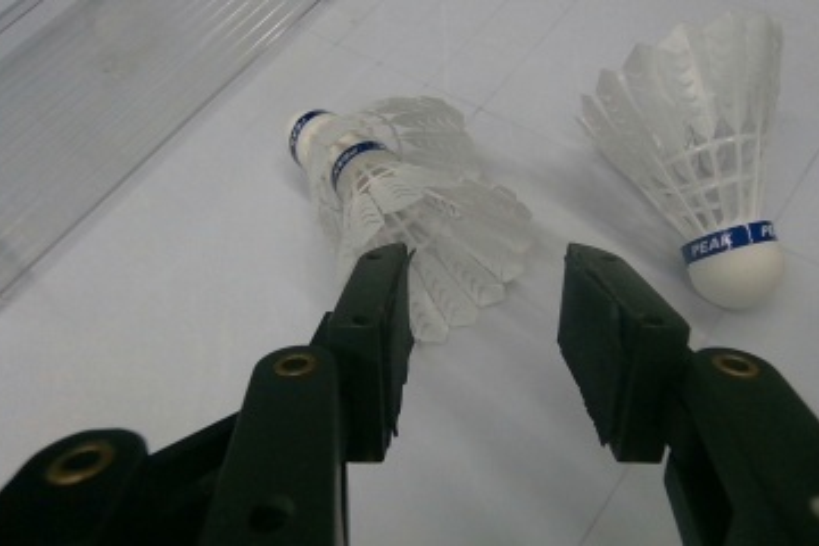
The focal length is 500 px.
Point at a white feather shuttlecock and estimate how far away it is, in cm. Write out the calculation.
Location: (385, 160)
Edges: (346, 117), (477, 308)
Size in the image = √((477 − 346)² + (308 − 117)²) = 232 px
True size ≈ 8.4 cm
Distance from the camera = focal length × true size ÷ size in the image = 500 × 8.4 ÷ 232 = 18.1 cm
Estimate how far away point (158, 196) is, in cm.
22.4
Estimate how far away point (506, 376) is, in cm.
16.2
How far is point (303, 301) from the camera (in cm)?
18.7
